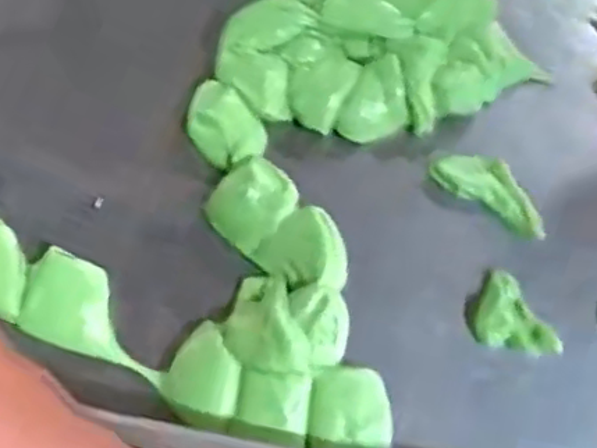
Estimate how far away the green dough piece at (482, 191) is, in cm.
54.5
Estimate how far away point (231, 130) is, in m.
0.539
